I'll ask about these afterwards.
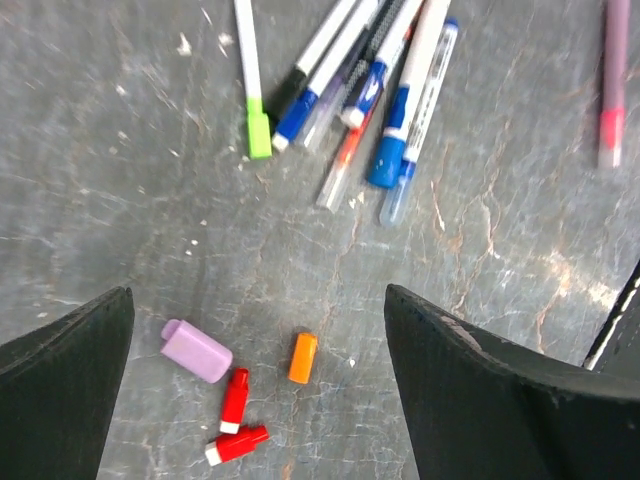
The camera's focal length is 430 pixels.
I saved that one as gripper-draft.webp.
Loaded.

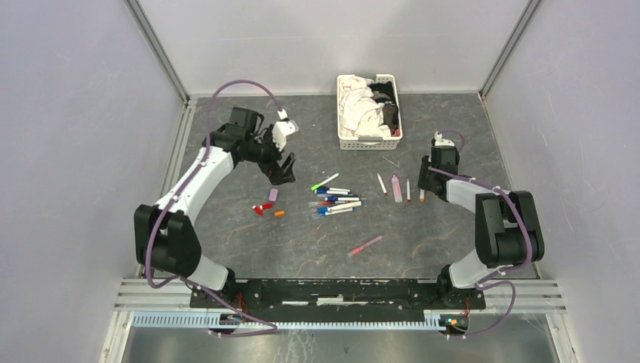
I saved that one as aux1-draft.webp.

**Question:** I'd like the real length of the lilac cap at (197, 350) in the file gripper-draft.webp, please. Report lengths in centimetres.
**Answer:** 4.8 cm

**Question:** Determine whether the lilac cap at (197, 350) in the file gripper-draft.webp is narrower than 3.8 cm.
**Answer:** Yes

